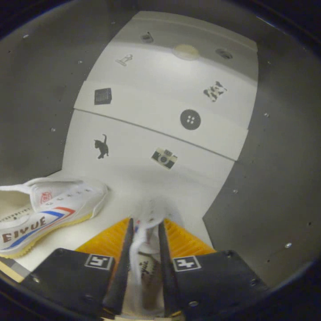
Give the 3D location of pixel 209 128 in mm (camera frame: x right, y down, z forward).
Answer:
(89, -66, 244)

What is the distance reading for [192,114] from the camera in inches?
9.47

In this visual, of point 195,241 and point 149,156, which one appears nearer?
point 195,241

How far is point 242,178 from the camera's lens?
0.210 m

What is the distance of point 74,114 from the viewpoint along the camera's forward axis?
0.815ft

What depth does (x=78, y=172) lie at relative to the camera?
0.922 feet

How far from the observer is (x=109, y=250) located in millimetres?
76

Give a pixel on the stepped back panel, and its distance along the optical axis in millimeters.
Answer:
(164, 102), 238 millimeters

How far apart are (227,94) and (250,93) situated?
2.48 inches

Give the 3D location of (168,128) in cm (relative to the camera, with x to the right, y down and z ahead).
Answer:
(1.5, -6.5, 24.7)

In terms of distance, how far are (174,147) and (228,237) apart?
19.6cm

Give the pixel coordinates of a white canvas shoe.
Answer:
(35,216)

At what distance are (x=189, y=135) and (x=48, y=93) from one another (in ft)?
0.848

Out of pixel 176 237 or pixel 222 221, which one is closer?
pixel 176 237

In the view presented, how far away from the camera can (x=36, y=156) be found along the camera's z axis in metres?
0.182

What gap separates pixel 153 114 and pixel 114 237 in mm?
221

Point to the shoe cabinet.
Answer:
(4, 111)

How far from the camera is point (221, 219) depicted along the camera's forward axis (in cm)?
21.0

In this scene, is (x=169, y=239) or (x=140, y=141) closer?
(x=169, y=239)

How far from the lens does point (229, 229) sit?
6.84 inches
